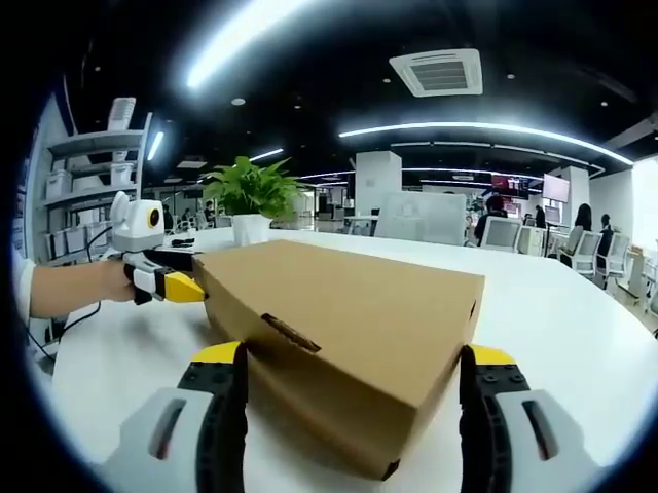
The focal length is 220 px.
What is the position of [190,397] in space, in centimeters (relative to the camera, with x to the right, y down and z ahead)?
(-5.7, 5.4, 4.9)

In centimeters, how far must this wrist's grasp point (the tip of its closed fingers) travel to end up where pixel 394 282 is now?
4.4

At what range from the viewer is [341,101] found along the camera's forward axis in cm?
268.6

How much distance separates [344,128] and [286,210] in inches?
146.03

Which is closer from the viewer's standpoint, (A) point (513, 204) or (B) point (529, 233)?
(A) point (513, 204)

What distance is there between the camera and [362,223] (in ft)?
14.42

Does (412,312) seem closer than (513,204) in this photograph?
Yes

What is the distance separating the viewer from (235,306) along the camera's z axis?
0.404ft

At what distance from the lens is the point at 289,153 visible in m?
4.84

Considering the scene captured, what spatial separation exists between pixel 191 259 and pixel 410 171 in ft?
18.48

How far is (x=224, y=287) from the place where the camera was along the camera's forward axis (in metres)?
0.14

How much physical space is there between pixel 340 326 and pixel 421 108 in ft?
11.90

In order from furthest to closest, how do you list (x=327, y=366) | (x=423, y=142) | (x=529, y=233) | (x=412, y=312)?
(x=423, y=142) → (x=529, y=233) → (x=412, y=312) → (x=327, y=366)

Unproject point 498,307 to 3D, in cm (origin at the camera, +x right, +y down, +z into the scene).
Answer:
(25.5, 9.6, 28.7)

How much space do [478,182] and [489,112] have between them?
8.930ft

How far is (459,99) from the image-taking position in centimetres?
217.6

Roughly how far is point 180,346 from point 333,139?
15.660ft

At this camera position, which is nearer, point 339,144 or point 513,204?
point 513,204

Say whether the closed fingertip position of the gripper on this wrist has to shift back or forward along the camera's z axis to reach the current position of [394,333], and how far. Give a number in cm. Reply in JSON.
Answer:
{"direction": "back", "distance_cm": 3.8}

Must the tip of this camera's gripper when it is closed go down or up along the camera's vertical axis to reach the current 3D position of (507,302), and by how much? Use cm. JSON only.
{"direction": "down", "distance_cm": 3.8}

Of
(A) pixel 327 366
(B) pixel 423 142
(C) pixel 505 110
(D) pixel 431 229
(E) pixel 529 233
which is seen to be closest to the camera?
(A) pixel 327 366

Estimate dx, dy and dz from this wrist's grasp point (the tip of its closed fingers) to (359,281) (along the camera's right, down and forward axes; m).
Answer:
(-0.002, -0.033, 0.023)

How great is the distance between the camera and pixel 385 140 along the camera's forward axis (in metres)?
4.34

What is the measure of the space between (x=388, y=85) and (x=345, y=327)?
310.8 cm

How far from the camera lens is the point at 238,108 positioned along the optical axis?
2.58m

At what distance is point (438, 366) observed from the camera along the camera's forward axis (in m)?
0.07

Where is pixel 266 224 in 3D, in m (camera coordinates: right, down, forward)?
(-0.286, -0.094, 0.745)
